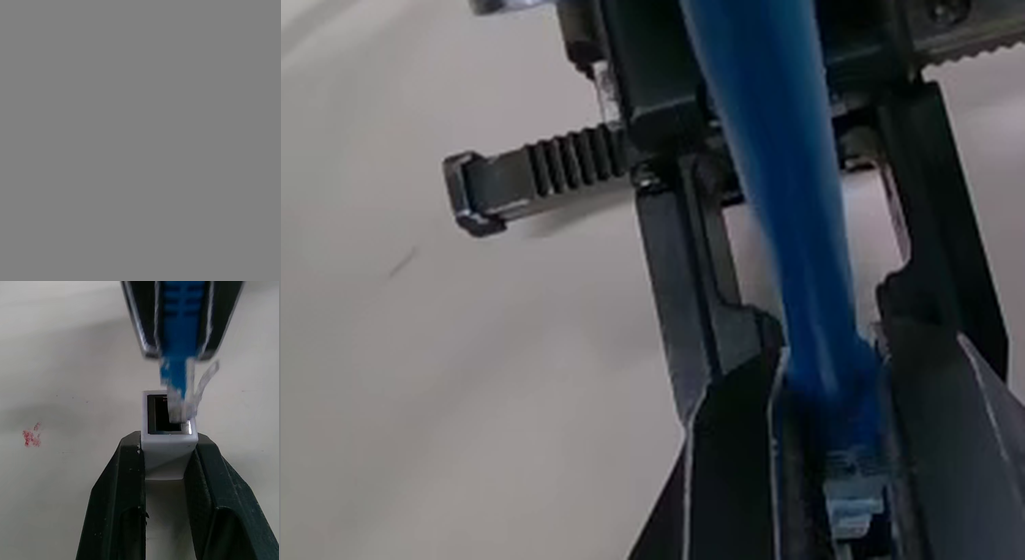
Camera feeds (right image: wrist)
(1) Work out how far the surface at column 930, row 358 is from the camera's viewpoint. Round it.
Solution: That's 8cm.
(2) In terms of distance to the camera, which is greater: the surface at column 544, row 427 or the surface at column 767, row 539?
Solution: That would be the surface at column 544, row 427.
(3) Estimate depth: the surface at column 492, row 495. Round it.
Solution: About 19cm.
